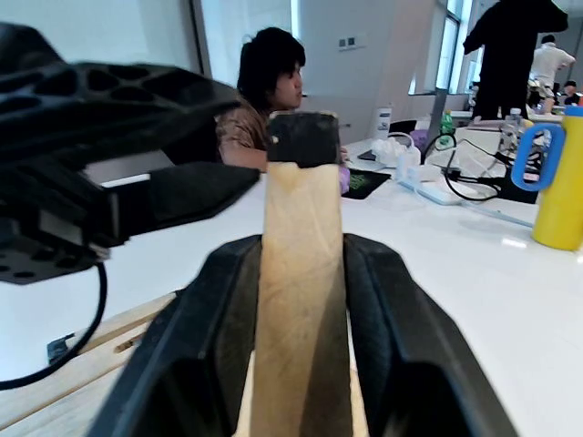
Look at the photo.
Q: Report the depth value at the spot at (309, 367). Measure in metres. Just the number.
A: 0.082
Q: Which is further into the scene, the spot at (532, 129) or the spot at (316, 129)?
A: spot at (532, 129)
Q: Estimate depth: the spot at (238, 273). Measure in metres. Just the number.
A: 0.070
